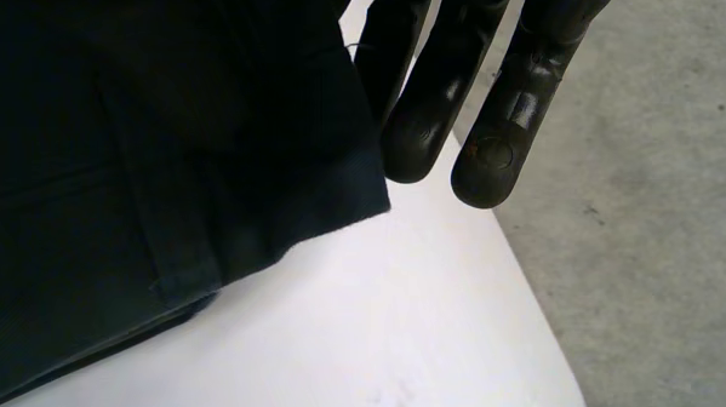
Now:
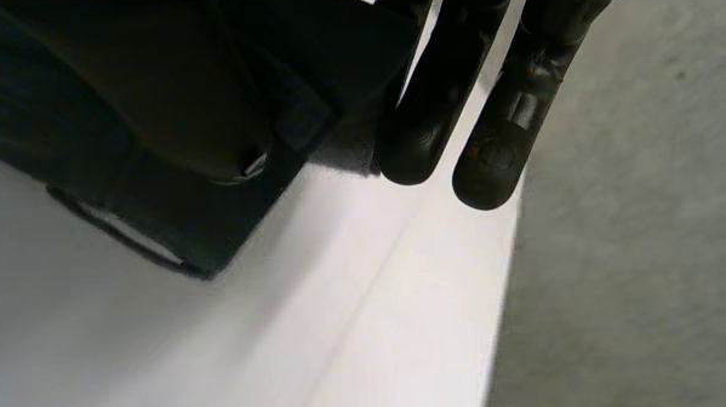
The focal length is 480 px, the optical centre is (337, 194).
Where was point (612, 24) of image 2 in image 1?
[713, 284]
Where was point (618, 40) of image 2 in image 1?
[720, 302]
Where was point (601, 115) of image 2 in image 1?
[693, 377]
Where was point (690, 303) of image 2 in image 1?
out of view
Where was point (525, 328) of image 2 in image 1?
out of view
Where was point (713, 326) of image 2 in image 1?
out of view
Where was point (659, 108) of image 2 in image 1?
out of view
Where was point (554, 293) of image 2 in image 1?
out of view
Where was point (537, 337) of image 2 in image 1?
out of view
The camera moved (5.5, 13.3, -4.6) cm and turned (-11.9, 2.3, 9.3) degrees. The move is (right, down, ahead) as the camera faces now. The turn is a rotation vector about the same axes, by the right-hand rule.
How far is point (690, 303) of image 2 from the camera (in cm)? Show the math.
Same point in image 1: out of view, so can't triangulate
Depth by eye: about 70.5 cm
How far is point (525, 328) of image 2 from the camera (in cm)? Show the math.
Same point in image 1: out of view, so can't triangulate
Depth by eye: about 84.5 cm
